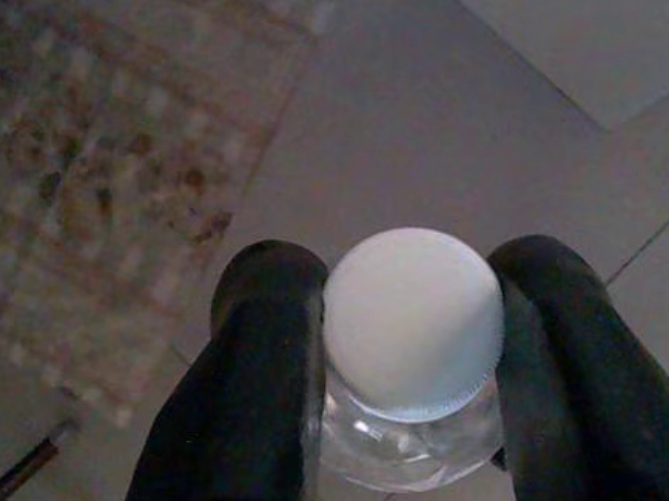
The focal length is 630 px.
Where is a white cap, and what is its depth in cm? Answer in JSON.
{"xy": [412, 298], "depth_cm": 8.5}
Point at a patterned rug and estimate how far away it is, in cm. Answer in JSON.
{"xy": [100, 125], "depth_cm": 70.9}
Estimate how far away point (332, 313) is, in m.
0.086
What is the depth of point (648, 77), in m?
0.461
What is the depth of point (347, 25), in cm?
66.9
